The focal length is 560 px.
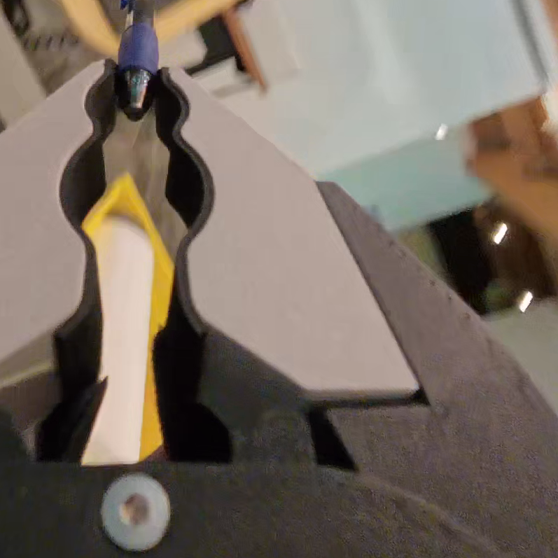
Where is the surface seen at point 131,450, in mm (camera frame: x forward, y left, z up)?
(316, 79, -85)

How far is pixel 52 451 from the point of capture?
0.965 feet

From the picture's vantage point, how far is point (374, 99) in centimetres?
485.7

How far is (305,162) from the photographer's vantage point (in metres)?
5.092

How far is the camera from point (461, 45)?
4687 millimetres

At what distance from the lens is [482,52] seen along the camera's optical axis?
4.745m

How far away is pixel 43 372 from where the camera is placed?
2.71 inches

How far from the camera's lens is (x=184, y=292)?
0.077 m

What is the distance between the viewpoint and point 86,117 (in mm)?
100

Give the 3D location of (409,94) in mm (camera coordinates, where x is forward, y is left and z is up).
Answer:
(4866, -1061, 1556)

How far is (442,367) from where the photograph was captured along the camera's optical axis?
0.256 feet

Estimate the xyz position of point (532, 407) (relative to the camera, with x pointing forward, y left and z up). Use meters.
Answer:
(0.077, -0.026, -0.012)
